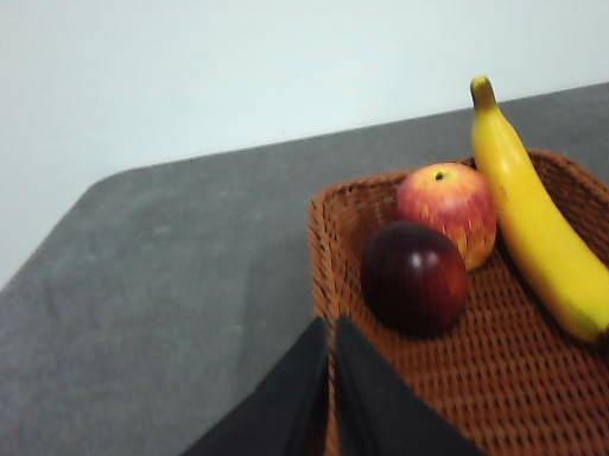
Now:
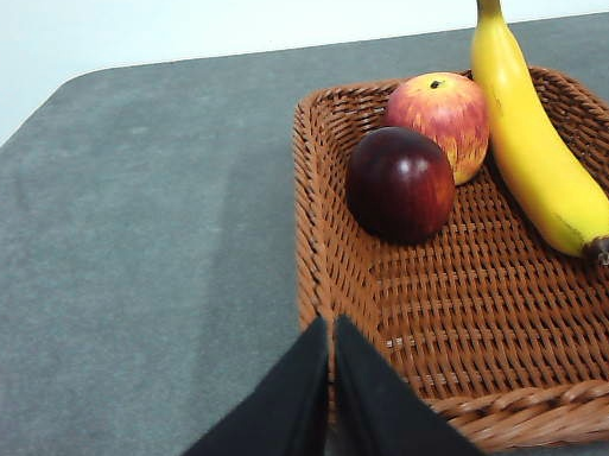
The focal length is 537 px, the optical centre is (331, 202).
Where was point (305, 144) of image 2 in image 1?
[319, 241]
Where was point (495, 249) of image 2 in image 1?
[513, 337]
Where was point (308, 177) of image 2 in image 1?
[323, 276]
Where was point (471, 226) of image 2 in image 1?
[488, 313]
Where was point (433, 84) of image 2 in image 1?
[438, 176]
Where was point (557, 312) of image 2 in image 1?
[580, 404]
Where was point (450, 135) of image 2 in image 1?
[458, 225]
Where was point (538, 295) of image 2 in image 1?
[559, 385]
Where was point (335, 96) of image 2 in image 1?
[346, 189]
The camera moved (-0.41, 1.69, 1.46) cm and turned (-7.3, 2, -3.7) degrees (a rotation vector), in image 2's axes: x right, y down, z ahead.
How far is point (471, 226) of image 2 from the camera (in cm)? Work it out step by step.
In image 1: (488, 313)
Lens distortion: small
Without the rotation = (488, 313) rotated by (7.3, -2, 3.7) degrees = (460, 251)
Parallax in y = 251 - 226 = 25 px
Pixels from centre = 251 - 202 = 49 px
Depth = (focal length · move down - pixels from centre · move ahead) / parallax = (537 · 1.69 - 49 · 1.46) / 25 = (907.53 - 71.54) / 25 = 835.99 / 25 = 33.4 cm
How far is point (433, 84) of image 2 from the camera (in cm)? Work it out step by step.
In image 1: (438, 176)
Lens distortion: small
Without the rotation = (438, 176) rotated by (7.3, -2, 3.7) degrees = (424, 114)
Parallax in y = 114 - 84 = 30 px
Pixels from centre = 114 - 202 = -88 px
Depth = (focal length · move down - pixels from centre · move ahead) / parallax = (537 · 1.69 - (-88) · 1.46) / 30 = (907.53 - (-128.48)) / 30 = 1036.01 / 30 = 34.5 cm
